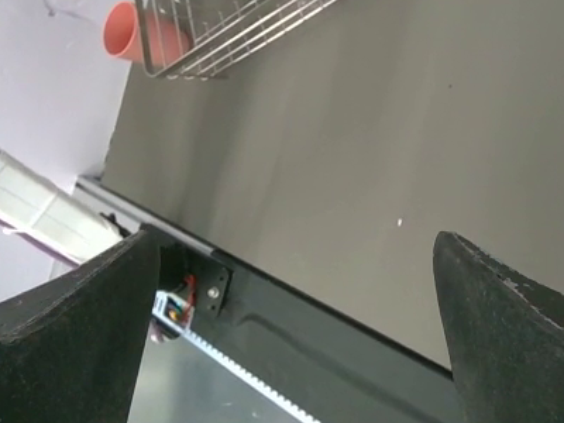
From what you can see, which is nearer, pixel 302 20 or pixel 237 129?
pixel 302 20

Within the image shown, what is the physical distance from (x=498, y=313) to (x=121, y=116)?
87.7cm

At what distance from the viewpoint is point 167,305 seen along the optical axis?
80.4cm

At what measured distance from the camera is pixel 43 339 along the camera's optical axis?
0.085 m

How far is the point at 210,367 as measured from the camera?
74.3 centimetres

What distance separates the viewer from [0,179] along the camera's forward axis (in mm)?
528

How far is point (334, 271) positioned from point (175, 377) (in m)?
0.302

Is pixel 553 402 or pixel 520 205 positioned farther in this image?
pixel 520 205

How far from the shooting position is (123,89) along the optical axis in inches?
35.92

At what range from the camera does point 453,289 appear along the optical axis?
0.428ft

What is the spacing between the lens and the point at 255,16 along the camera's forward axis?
2.312 feet

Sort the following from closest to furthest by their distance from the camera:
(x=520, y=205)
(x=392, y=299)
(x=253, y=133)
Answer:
1. (x=520, y=205)
2. (x=392, y=299)
3. (x=253, y=133)

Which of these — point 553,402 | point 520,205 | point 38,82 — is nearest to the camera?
point 553,402

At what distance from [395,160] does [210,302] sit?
1.041 ft

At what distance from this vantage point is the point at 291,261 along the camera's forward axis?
0.672 meters

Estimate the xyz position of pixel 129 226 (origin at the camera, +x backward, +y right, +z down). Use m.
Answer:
(-0.875, -0.237, 0.022)

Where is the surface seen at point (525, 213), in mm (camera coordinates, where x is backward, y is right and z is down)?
(-501, 225, 2)

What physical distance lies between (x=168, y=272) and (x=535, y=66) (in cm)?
51.5

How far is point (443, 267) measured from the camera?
140 mm

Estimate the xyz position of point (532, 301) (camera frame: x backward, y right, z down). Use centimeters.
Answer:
(-9.6, 4.4, 1.6)

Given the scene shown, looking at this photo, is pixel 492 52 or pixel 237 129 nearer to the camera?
pixel 492 52

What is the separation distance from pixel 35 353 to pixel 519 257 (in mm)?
492

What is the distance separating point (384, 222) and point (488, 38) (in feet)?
0.709
